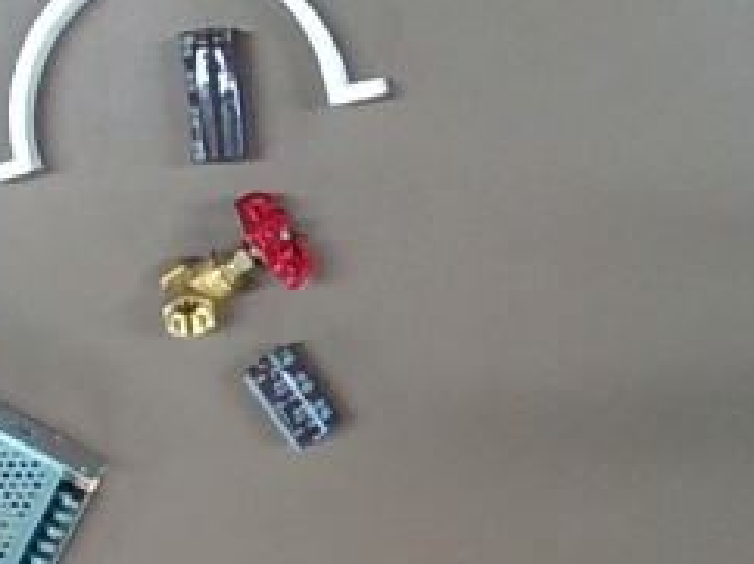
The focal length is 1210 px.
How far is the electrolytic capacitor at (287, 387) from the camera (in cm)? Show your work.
Real size ≈ 5.3 cm
Opposite edges: (265, 353), (323, 441)
Size in pixels = √((323 − 265)² + (441 − 353)²) = 105 px
Depth = focal length × real size / size in pixels = 1210 × 5.3 / 105 = 61.1 cm
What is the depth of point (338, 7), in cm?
58.3
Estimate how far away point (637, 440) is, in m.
0.615
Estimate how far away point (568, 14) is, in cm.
57.6
